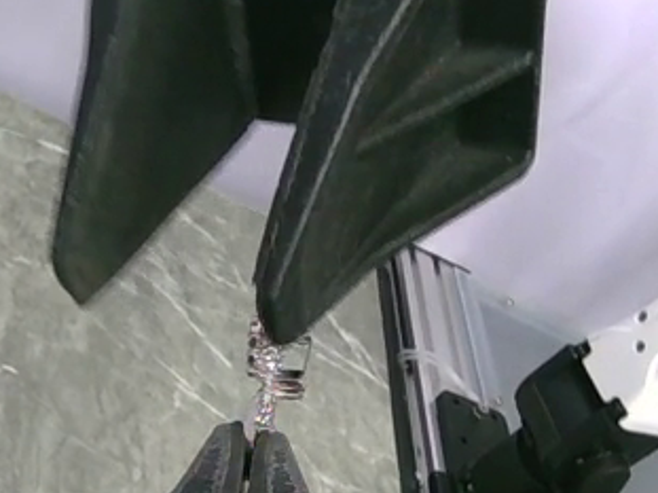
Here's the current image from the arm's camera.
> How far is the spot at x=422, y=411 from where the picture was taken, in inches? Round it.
26 inches
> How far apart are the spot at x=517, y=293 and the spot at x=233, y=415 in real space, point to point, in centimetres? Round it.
43 centimetres
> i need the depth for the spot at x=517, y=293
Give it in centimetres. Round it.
88 centimetres
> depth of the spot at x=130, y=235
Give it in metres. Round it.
0.16 metres
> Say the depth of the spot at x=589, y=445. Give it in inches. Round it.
20 inches
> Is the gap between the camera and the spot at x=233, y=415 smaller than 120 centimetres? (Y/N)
Y
